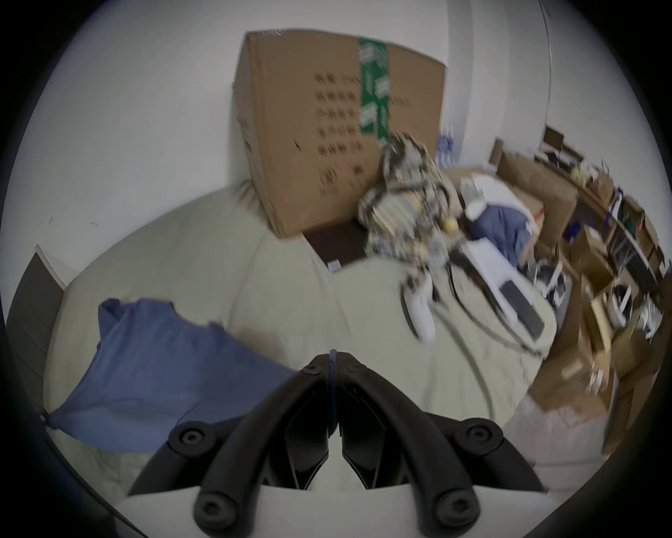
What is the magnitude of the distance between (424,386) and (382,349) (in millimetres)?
88

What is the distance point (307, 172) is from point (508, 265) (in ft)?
1.779

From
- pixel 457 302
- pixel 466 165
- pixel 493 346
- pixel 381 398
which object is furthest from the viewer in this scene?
pixel 466 165

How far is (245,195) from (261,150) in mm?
423

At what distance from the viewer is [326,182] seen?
0.442 m

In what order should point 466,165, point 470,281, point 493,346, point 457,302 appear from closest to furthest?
point 493,346, point 457,302, point 470,281, point 466,165

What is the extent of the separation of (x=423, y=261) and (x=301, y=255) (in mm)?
263

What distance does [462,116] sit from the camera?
0.934 m

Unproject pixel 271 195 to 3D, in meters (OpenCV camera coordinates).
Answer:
(-0.144, -0.166, 0.412)

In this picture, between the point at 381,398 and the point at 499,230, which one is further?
the point at 499,230

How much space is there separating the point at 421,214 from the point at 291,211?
29.6 centimetres

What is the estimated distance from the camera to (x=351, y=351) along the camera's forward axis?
0.947 feet

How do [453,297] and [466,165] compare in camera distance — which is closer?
[453,297]

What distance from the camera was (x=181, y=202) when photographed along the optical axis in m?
0.740

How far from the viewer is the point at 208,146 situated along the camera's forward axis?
66.1cm

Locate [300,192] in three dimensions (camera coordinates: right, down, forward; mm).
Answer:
(-82, -178, 432)

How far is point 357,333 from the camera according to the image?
311 millimetres

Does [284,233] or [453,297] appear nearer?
[453,297]

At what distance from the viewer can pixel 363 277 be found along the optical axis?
0.392 m

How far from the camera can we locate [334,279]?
1.283 feet

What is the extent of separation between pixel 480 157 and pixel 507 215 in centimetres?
136.4

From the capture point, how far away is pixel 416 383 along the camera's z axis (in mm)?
246

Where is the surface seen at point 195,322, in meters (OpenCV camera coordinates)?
(-0.274, 0.103, 0.317)
